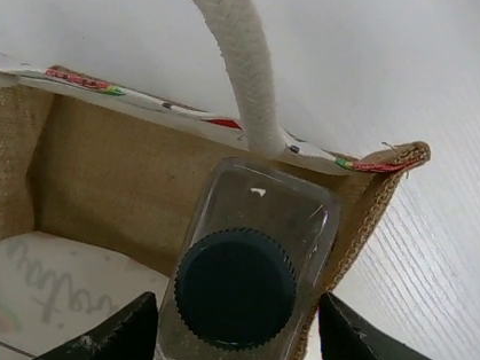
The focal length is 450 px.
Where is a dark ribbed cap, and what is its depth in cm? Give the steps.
Location: (235, 289)
Edges: (175, 289), (294, 289)
Size in pixels = 294 - 175 = 119 px
True size ≈ 3.5 cm
Distance from the camera = focal length * true size / size in pixels = 450 * 3.5 / 119 = 13.2 cm
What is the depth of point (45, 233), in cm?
28.6
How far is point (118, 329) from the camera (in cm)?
10.7
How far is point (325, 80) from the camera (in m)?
0.30
